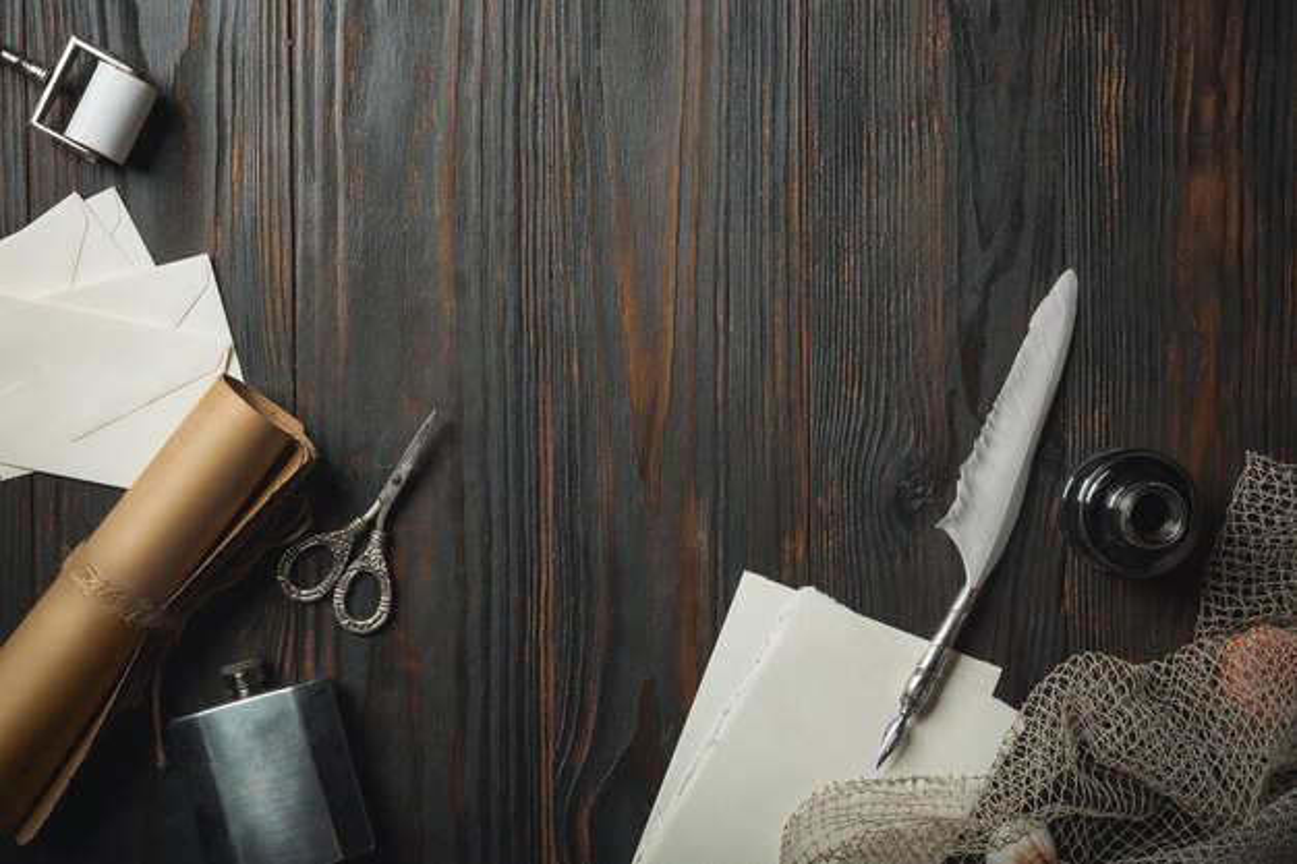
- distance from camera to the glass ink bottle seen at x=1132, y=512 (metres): 0.78
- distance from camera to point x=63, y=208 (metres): 0.79
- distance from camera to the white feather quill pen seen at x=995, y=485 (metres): 0.79
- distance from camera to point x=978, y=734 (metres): 0.80
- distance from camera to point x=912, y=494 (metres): 0.81
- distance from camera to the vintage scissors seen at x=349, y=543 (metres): 0.79
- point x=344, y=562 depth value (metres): 0.79
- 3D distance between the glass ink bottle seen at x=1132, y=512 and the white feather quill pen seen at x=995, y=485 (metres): 0.06
